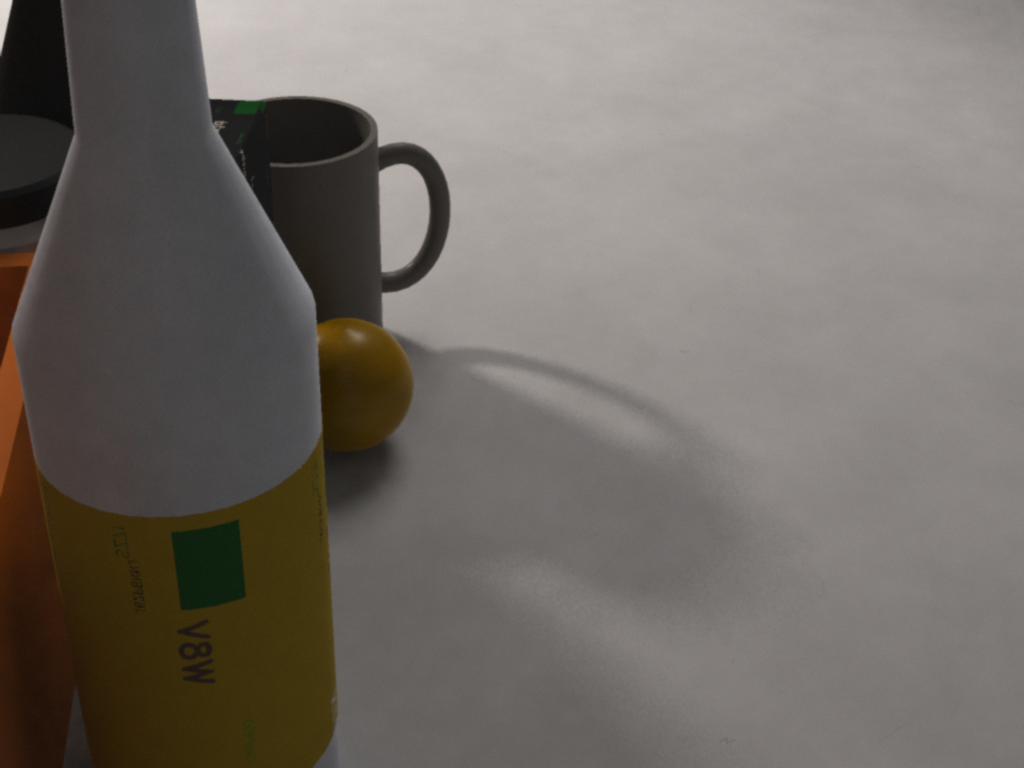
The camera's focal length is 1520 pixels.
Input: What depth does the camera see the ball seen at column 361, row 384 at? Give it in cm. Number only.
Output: 61.7
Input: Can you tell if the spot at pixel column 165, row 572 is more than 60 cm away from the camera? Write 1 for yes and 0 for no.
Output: 0
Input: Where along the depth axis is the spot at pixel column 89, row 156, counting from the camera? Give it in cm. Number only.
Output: 34.9
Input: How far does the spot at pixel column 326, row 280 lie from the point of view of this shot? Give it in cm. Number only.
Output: 66.3
